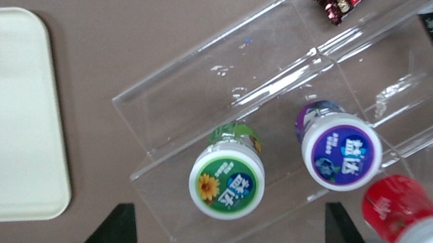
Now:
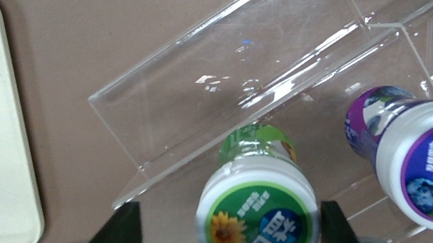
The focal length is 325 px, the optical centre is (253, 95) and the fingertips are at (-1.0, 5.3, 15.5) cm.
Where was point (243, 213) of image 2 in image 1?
[218, 174]
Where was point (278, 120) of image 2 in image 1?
[249, 120]
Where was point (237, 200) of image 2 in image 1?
[214, 167]
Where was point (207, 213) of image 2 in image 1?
[197, 174]
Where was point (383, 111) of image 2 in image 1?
[313, 118]
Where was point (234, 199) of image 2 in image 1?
[213, 166]
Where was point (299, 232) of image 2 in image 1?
[251, 188]
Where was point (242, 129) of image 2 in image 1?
[224, 126]
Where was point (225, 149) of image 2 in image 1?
[211, 139]
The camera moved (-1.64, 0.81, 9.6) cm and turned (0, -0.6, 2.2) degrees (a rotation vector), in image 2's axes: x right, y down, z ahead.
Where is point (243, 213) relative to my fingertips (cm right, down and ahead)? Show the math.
In image 1: (218, 174)
Lens distortion: small
Without the rotation = (218, 174) rotated by (0, 0.6, -2.2) degrees = (224, 175)
Disparity in y = 175 − 213 = -38 px
Pixels from centre = 175 − 95 = 80 px
Depth = (focal length × move down − pixels from centre × move ahead) / disparity = (325 × 0.81 − 80 × 9.6) / (-38) = (263.25 − 768) / (-38) = -504.75 / (-38) = 13.3 cm
Right of the camera = (x − centre x) × depth / focal length = (243 − 253) × 13.3 / 325 = -0.4 cm
Down from the camera = (y − centre y) × depth / focal length = (213 − 95) × 13.3 / 325 = 4.8 cm
Offset = (right, down, depth) − fingertips = (-0.4, 4.8, 13.3) − (-1.0, 5.3, 15.5) = (0.6, -0.5, -2.2) cm
Would the fingertips close on that exact spot? yes
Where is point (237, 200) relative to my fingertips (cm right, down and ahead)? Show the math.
In image 1: (214, 167)
Lens distortion: small
Without the rotation = (214, 167) rotated by (0, 0.6, -2.2) degrees = (220, 168)
Disparity in y = 168 − 200 = -32 px
Pixels from centre = 168 − 95 = 73 px
Depth = (focal length × move down − pixels from centre × move ahead) / disparity = (325 × 0.81 − 73 × 9.6) / (-32) = (263.25 − 700.8) / (-32) = -437.55 / (-32) = 13.7 cm
Right of the camera = (x − centre x) × depth / focal length = (237 − 253) × 13.7 / 325 = -0.7 cm
Down from the camera = (y − centre y) × depth / focal length = (200 − 95) × 13.7 / 325 = 4.4 cm
Offset = (right, down, depth) − fingertips = (-0.7, 4.4, 13.7) − (-1.0, 5.3, 15.5) = (0.3, -0.9, -1.8) cm
Would the fingertips close on that exact spot? maybe
